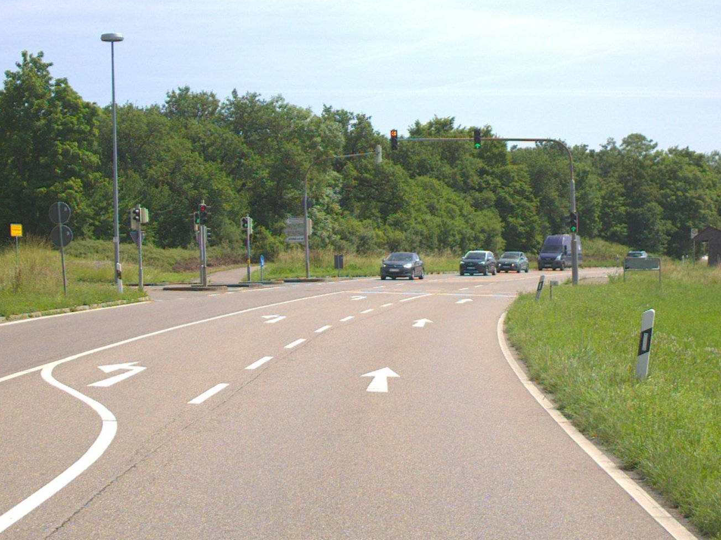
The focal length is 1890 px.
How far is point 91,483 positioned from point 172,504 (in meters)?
1.12

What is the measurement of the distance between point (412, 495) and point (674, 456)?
196 cm

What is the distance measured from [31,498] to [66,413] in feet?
20.8

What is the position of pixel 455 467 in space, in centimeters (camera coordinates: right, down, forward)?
(71, 146, 1409)

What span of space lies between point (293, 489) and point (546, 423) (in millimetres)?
5949

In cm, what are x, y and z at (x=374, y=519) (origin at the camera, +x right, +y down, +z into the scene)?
(8, 147, 1116)

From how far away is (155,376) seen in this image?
23835 mm

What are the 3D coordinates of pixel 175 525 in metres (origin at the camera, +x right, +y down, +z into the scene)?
(-1.05, 1.44, 10.73)

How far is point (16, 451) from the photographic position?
14.5m

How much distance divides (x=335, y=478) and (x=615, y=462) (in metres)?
2.45

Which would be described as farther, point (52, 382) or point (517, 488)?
point (52, 382)

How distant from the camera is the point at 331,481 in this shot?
13.0 metres

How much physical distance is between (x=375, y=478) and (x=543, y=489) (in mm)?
1208

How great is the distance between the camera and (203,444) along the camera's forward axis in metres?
15.4

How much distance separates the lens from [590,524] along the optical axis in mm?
11071

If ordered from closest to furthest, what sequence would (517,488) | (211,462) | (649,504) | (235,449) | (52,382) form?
1. (649,504)
2. (517,488)
3. (211,462)
4. (235,449)
5. (52,382)

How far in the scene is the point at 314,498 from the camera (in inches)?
476

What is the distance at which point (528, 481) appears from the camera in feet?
43.0

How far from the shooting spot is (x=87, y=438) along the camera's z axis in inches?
618

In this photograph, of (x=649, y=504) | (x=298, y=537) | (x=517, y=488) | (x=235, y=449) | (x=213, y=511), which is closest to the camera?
(x=298, y=537)

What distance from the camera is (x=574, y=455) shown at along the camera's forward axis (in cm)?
1494

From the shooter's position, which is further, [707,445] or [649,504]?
[707,445]
